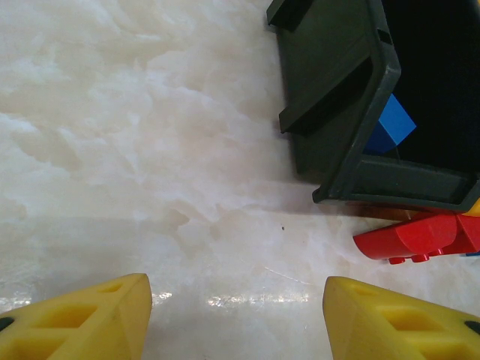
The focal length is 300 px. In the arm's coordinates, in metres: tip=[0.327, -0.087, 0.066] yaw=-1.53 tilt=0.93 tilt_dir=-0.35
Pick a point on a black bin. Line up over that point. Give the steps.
Black bin: pixel (347, 49)
Going straight down, the gripper lands at: (185, 293)
Offset right in the picture ~ 0.047 m
Offset up in the picture ~ 0.106 m
Picture right, in the arm's axes = (cos(yaw), sin(yaw)) = (cos(-1.53), sin(-1.53)) = (0.041, -0.999)
Picture up, in the arm's axes = (-sin(yaw), cos(yaw)) = (0.999, 0.041)
Move = offset right * picture right + offset up * picture up = 0.047 * (0.041, -0.999) + 0.106 * (0.999, 0.041) = (0.108, -0.043) m
Target = tip + move = (0.327, -0.087) + (0.108, -0.043) = (0.435, -0.130) m
Distance to move = sqrt(0.108**2 + (-0.043)**2) = 0.116 m
Lined up to begin with (within 0.02 m)? 0.116 >= 0.02, so no
